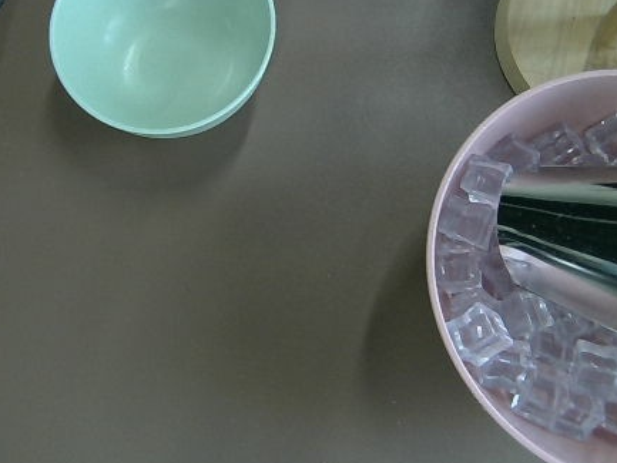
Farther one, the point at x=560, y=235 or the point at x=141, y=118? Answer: the point at x=141, y=118
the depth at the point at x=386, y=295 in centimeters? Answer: 40.7 centimeters
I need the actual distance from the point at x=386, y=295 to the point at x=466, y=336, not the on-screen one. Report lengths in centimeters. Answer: 8.0 centimeters
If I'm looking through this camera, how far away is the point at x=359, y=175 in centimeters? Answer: 42.0 centimeters
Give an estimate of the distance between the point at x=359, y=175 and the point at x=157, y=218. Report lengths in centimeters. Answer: 13.1 centimeters
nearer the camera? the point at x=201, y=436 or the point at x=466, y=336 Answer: the point at x=466, y=336
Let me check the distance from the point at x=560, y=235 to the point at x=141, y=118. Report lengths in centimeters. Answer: 25.3 centimeters
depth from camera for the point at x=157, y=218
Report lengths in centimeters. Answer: 41.4 centimeters
